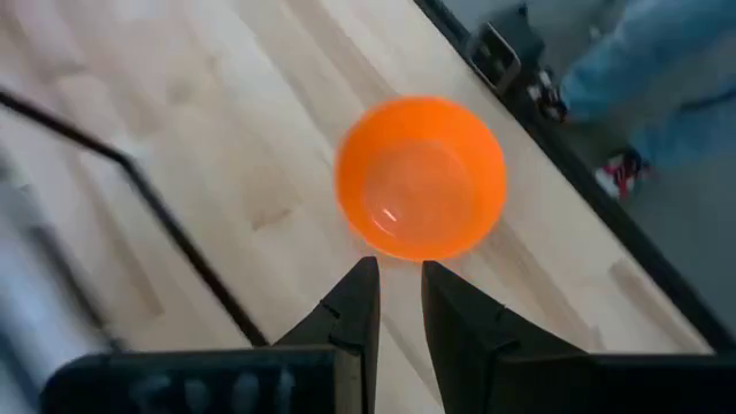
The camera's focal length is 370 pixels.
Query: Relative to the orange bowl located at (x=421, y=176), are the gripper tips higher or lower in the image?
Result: In the image, the gripper tips appear lower than the orange bowl located at (x=421, y=176).
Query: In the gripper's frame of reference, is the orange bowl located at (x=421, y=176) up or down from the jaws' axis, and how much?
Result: Move 2.6 cm down.
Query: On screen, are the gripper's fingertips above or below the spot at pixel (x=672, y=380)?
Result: The gripper's fingertips appear above the spot at pixel (x=672, y=380) in the image.
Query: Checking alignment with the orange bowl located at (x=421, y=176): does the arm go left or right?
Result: The orange bowl located at (x=421, y=176)? right.
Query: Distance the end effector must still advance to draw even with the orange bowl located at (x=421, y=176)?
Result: Estimated 21.0 cm.
